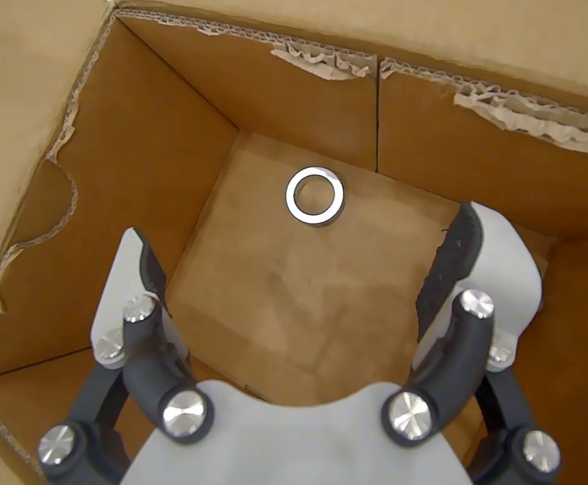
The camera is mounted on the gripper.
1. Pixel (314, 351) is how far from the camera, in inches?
That's 10.2 in.
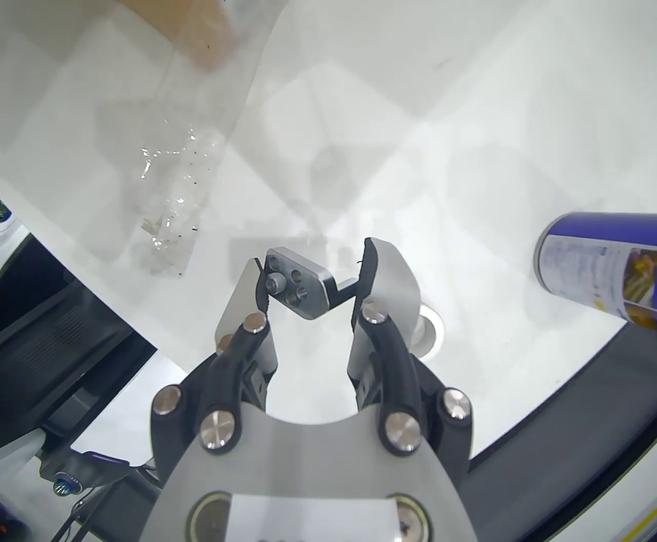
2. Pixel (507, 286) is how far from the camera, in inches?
That's 7.1 in.
